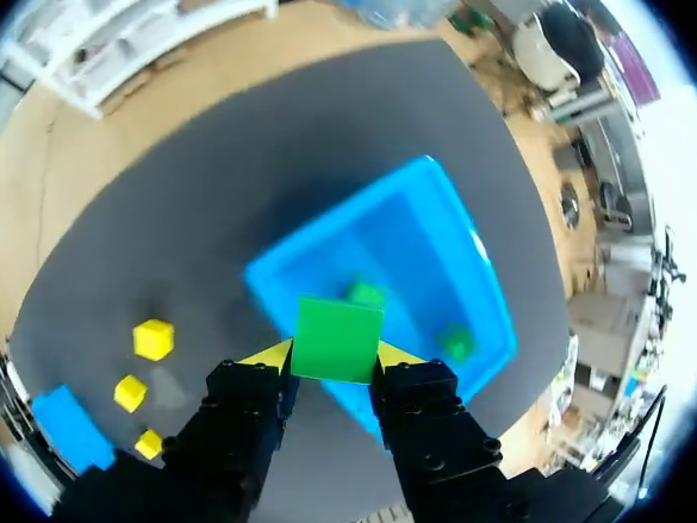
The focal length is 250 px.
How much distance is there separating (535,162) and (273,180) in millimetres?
1668

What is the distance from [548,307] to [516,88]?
67.02 inches

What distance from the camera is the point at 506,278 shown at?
29.0cm

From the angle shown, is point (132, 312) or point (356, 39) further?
point (356, 39)

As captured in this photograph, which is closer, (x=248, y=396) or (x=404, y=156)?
(x=248, y=396)

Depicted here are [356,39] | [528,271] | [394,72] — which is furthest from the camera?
[356,39]

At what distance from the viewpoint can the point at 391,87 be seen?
0.813 ft

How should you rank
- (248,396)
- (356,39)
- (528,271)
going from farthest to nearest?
(356,39), (528,271), (248,396)

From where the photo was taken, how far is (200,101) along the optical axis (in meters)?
0.829

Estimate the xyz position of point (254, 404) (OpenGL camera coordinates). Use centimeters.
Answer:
(-3.5, -5.5, -8.0)

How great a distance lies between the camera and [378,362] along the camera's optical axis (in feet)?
0.362

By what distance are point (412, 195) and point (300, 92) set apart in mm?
169

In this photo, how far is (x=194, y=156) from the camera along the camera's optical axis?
21.3cm

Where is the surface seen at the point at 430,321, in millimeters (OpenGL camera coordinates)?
(91, -66, -264)

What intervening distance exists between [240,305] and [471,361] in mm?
255

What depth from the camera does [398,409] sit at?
0.268 feet

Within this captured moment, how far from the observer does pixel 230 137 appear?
0.219m

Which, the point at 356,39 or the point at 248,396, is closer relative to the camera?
the point at 248,396

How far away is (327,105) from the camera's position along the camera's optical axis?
0.236 metres

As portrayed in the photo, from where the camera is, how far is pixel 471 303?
0.255 m

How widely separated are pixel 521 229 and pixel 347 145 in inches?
10.24

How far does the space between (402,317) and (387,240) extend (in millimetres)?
83

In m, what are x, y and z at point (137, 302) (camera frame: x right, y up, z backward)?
(-0.235, -0.048, -0.206)
